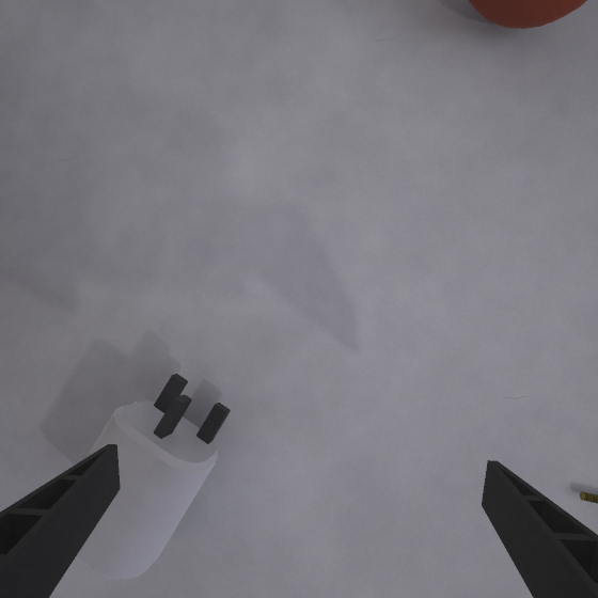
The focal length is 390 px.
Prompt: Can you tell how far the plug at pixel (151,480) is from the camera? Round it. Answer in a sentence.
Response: I'd say 13 cm.

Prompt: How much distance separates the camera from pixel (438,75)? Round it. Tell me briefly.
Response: Around 17 cm.

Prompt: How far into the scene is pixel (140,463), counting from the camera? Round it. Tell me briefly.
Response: Roughly 14 cm from the viewpoint.

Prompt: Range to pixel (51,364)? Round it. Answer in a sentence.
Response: Its depth is about 18 cm.

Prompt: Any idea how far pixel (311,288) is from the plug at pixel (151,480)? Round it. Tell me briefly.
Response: Somewhere around 9 cm.

